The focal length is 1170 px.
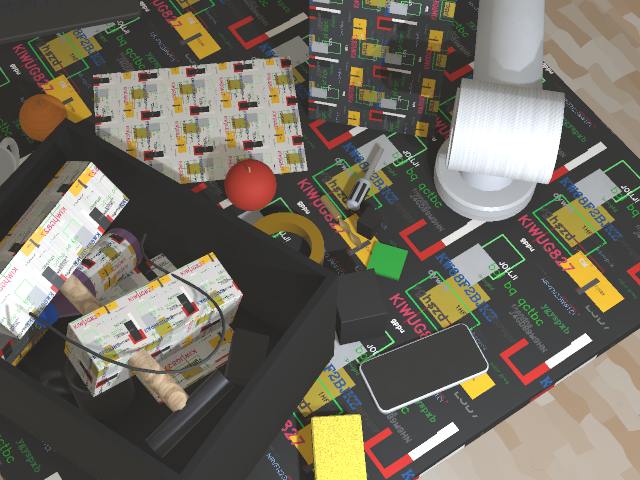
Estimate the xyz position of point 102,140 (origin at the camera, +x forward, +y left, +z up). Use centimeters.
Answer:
(143.2, 26.5, 12.1)

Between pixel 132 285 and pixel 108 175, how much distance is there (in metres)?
0.14

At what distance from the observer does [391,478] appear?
4.754ft

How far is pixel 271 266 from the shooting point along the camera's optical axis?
1406 mm

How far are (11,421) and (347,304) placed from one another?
44.9 centimetres

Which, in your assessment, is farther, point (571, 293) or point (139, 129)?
point (139, 129)

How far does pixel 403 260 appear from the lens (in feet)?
5.25

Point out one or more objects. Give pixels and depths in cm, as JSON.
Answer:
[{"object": "block", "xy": [369, 223], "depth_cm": 159.5}]

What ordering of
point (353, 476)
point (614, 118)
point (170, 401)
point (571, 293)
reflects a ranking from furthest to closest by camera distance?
point (614, 118) > point (571, 293) > point (353, 476) > point (170, 401)

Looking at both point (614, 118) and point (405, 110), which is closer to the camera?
point (405, 110)

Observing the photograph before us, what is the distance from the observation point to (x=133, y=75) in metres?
1.76

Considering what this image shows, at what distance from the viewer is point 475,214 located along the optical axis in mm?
1623

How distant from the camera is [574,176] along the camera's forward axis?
5.506 ft

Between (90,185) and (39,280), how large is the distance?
0.13m

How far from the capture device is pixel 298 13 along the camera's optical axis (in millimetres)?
1825

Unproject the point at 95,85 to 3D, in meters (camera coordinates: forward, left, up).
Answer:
(1.749, 0.334, 0.230)

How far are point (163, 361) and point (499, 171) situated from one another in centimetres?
45.8

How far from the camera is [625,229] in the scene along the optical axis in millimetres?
1635
